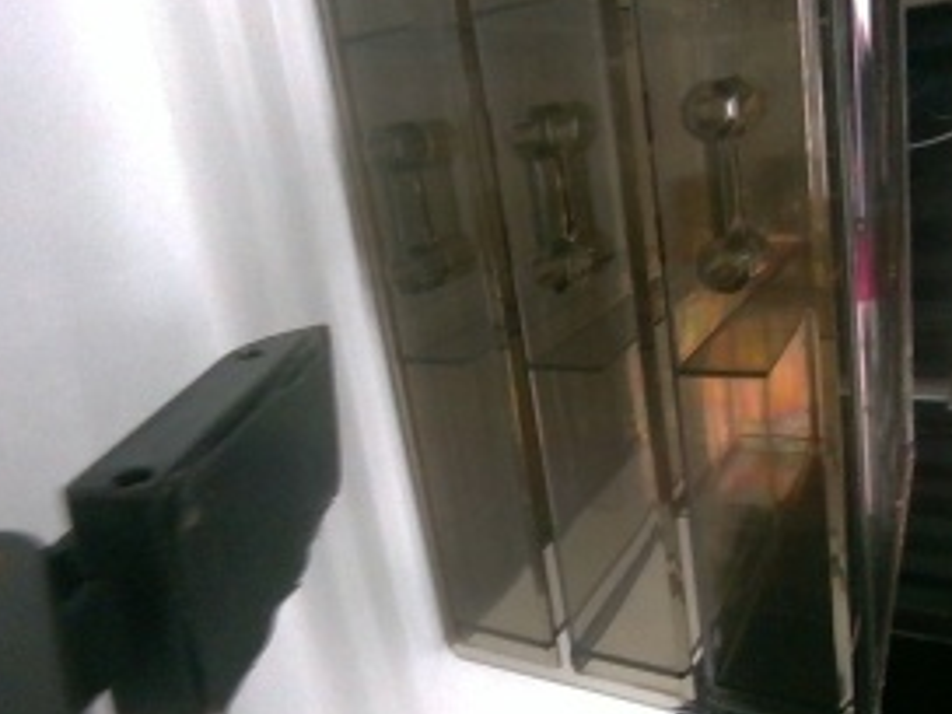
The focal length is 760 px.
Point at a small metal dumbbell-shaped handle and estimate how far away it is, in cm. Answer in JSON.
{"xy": [726, 103], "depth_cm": 12.9}
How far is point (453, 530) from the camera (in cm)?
18.5
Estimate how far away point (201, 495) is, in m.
0.064
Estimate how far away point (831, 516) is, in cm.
14.3
